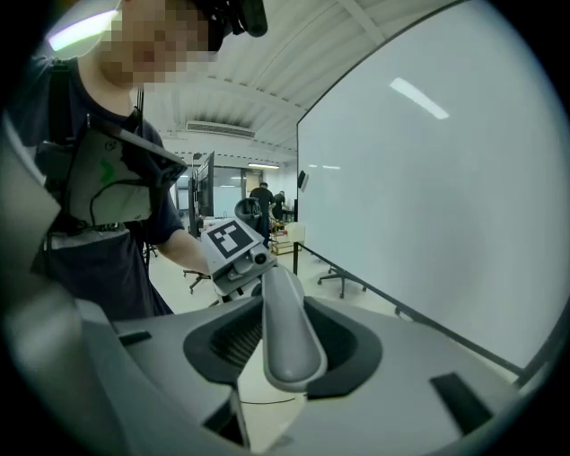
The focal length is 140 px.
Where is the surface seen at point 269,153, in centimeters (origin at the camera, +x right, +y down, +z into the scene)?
(-53.4, -261.7, 440.8)

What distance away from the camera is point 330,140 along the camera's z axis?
1.824ft

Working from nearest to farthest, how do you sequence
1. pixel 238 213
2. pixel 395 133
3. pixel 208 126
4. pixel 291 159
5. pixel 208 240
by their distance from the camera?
1. pixel 208 240
2. pixel 395 133
3. pixel 238 213
4. pixel 208 126
5. pixel 291 159

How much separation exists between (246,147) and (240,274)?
4.53 metres

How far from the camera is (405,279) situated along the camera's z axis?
30.3 cm

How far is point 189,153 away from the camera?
3.73 metres

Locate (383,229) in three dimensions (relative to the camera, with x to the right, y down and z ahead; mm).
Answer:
(312, 5, 374)

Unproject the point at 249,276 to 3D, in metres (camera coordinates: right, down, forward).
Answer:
(-0.052, 0.073, 0.191)

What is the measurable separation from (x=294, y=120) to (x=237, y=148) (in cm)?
231.2

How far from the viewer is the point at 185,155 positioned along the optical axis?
12.091ft

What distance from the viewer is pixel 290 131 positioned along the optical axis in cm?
294.7

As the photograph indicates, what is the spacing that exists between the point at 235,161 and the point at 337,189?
489.8 cm

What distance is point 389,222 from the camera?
0.35m

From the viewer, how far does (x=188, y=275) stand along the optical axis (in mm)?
1909

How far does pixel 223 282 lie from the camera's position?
0.578 feet

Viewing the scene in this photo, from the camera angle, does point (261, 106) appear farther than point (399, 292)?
Yes

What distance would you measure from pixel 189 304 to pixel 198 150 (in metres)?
4.56

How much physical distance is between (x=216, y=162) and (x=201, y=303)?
463.7 centimetres

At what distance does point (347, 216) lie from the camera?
52.0 centimetres

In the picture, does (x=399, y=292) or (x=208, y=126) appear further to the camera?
(x=208, y=126)

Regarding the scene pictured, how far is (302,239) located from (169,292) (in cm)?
199.5

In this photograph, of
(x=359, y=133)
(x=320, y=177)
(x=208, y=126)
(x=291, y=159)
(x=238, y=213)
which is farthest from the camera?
(x=291, y=159)

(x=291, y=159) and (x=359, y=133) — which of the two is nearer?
(x=359, y=133)
